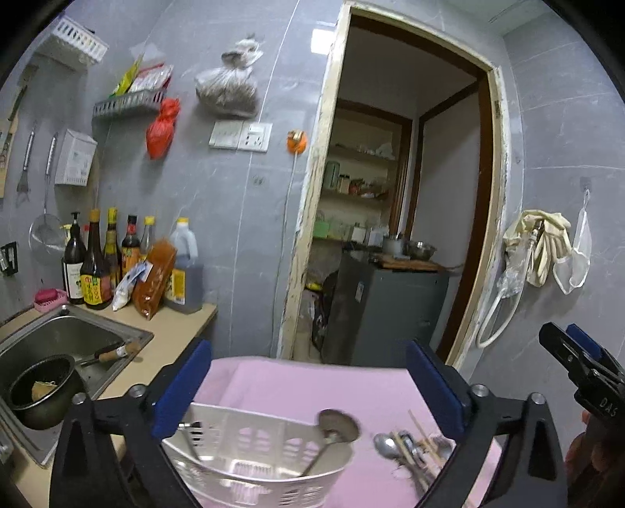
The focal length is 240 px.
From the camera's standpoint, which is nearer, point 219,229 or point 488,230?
point 219,229

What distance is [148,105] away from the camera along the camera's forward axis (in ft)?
1.468

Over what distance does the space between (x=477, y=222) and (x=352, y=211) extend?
4.224ft

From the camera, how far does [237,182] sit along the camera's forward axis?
2.001 ft

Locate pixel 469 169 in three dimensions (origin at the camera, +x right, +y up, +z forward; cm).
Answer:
(89.2, 57.4, 102.1)

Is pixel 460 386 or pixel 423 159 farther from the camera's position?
pixel 423 159

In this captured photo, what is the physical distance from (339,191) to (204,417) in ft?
6.255

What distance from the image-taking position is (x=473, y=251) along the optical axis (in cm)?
81.0

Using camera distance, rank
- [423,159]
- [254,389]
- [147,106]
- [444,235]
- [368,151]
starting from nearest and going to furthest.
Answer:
[254,389], [147,106], [444,235], [423,159], [368,151]

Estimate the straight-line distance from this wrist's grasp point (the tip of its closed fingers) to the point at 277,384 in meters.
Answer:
0.294

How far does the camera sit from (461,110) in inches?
40.11

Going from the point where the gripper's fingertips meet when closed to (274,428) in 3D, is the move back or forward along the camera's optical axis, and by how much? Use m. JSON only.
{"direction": "forward", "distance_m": 0.075}

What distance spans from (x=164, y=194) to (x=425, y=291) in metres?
1.218

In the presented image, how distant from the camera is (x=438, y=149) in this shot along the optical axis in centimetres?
134.8

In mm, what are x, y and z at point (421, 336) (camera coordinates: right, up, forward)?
(633, -357, 1216)

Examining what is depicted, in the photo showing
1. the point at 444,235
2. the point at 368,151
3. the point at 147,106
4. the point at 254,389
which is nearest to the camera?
the point at 254,389

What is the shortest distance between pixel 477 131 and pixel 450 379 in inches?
57.29

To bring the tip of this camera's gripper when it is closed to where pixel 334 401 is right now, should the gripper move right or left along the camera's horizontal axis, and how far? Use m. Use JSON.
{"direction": "right", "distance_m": 0.046}

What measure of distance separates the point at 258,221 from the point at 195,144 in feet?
1.004

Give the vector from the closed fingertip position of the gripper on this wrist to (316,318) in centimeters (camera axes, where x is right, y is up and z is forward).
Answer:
(6.2, -30.2, 161.3)

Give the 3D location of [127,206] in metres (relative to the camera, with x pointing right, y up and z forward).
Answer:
(-0.584, 0.215, 0.592)

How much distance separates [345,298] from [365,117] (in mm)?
1540

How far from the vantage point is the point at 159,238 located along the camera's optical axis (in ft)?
2.060

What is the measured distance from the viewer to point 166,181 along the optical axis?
0.591m

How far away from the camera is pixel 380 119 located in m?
1.688

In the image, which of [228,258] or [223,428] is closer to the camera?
[223,428]

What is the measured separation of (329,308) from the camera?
1.691 metres
